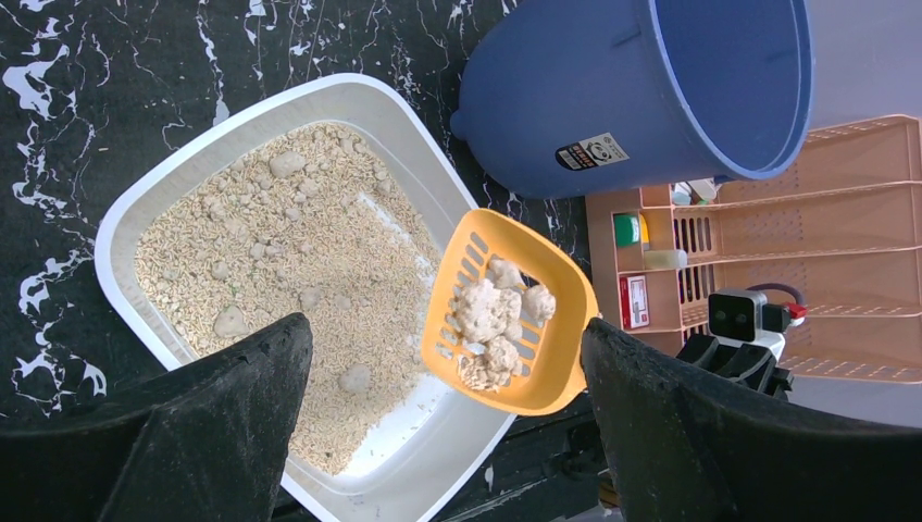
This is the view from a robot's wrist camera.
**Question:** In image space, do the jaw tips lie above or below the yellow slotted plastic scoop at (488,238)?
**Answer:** below

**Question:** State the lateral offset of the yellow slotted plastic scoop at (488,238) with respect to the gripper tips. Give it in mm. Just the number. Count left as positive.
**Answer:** -23

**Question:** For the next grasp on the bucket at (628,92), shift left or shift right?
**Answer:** right

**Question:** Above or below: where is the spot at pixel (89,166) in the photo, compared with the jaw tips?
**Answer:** above

